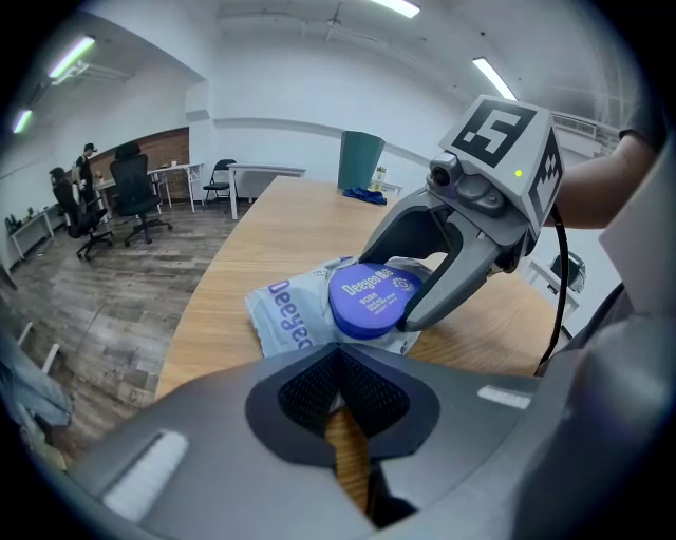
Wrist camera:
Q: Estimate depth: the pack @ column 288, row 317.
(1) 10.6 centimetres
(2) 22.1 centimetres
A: 1
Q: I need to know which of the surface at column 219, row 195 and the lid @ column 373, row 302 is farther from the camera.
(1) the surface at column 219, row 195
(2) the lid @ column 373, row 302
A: 1
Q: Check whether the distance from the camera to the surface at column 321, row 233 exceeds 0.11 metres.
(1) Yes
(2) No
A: 1
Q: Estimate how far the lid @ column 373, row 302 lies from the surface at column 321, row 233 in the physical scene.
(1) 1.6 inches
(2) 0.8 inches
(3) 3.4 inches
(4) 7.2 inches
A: 4
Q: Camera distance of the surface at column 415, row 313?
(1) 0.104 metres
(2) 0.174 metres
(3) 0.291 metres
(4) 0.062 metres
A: 1
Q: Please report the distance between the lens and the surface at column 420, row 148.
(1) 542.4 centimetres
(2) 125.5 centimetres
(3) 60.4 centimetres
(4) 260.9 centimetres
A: 4
